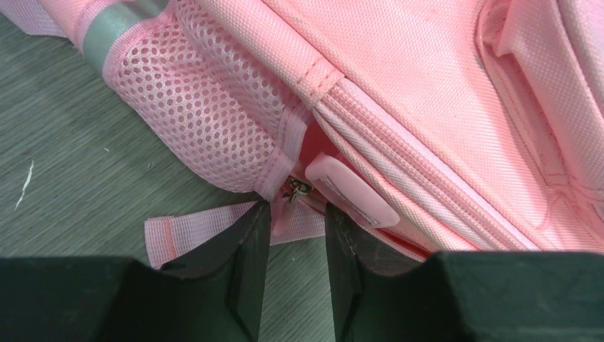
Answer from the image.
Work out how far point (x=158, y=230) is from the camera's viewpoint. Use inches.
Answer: I'd say 6.5 inches.
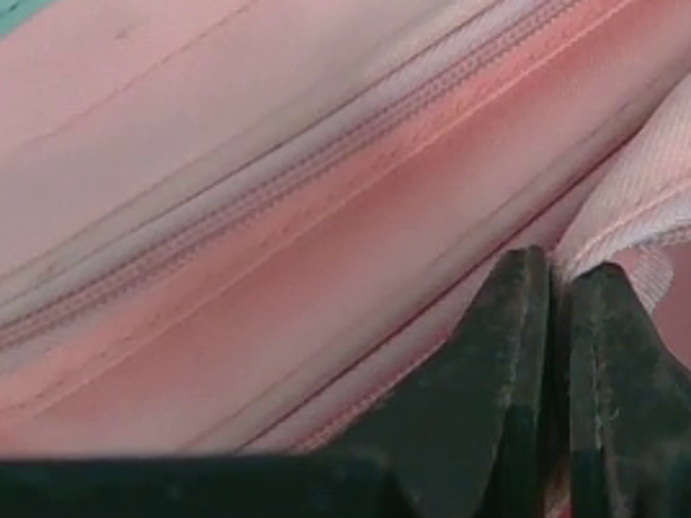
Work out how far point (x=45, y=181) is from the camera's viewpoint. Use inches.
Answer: I'd say 7.6 inches.
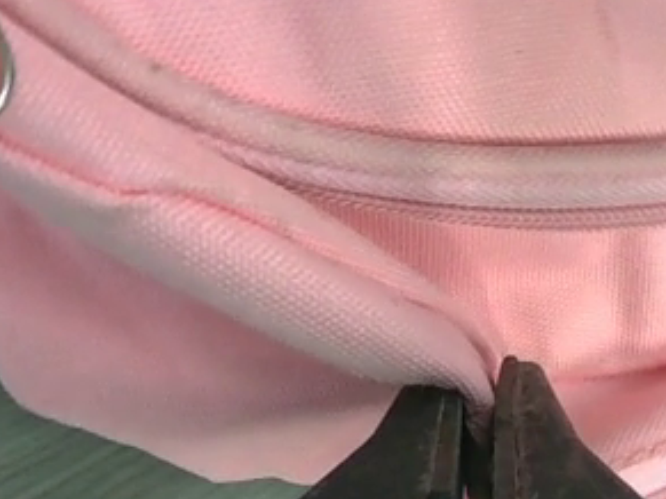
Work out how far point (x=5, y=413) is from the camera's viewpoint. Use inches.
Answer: I'd say 7.5 inches.
